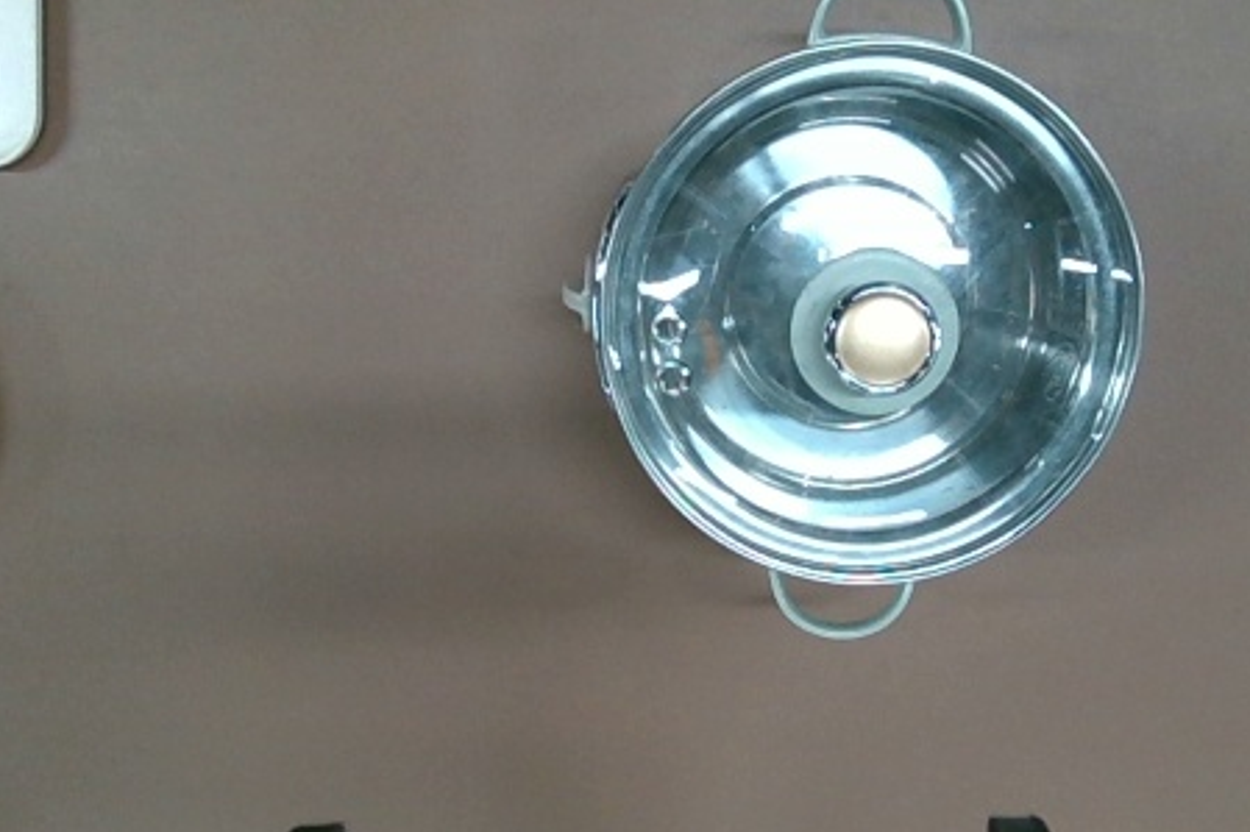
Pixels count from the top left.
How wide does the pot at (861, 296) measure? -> 23.9 cm
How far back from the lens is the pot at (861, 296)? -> 43.0 cm
